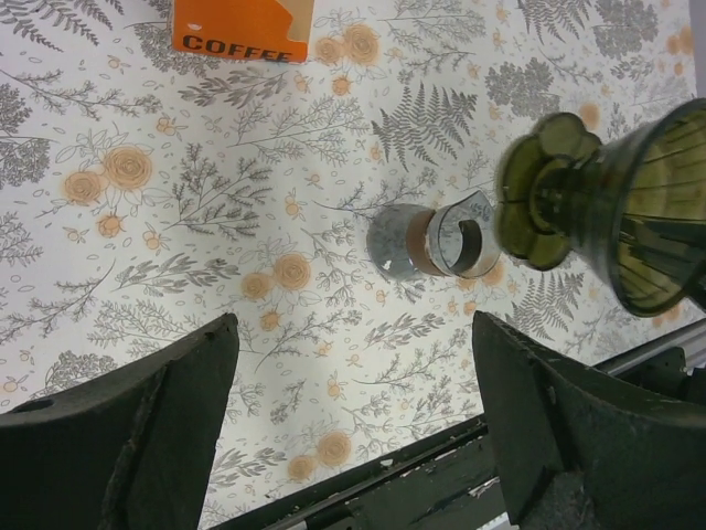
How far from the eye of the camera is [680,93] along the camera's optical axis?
0.71 m

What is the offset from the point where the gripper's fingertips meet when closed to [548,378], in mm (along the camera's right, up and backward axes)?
(41, -4, 60)

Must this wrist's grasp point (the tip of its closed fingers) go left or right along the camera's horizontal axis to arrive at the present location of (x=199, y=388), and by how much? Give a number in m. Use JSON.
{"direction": "left", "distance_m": 0.039}

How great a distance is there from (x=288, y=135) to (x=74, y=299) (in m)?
0.25

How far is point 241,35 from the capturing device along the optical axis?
1.251ft

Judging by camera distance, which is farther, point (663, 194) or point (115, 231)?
point (115, 231)

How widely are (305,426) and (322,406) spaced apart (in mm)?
28

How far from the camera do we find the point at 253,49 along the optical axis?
404 millimetres

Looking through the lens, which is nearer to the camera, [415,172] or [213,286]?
[213,286]

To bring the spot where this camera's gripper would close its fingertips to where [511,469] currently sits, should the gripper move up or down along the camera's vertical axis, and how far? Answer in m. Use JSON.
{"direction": "down", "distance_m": 0.033}

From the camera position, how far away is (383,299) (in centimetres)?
49.9

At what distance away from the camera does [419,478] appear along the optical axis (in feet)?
1.71

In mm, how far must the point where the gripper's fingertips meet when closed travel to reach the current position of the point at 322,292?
323

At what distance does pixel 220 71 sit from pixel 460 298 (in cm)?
37.1

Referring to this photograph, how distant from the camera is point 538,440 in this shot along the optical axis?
0.09 m

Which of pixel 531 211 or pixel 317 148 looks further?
pixel 317 148

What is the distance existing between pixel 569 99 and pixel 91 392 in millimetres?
688

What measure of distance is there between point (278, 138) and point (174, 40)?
0.12 metres

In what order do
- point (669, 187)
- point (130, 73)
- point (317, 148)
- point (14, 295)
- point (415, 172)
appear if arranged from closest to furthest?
point (669, 187) < point (14, 295) < point (130, 73) < point (317, 148) < point (415, 172)

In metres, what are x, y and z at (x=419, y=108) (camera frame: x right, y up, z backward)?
(0.071, 0.187, -0.514)

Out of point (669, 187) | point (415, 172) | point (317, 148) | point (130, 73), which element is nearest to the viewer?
point (669, 187)

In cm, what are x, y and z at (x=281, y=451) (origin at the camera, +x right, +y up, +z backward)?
(-8.2, -19.5, -45.5)

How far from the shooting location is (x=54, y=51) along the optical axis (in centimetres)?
36.9

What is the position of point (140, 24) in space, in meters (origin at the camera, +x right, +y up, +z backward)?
(-0.202, 0.222, -0.394)

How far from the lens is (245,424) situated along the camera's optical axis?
43.9 centimetres

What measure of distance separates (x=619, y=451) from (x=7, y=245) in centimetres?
44.7

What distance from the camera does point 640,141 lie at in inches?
7.31
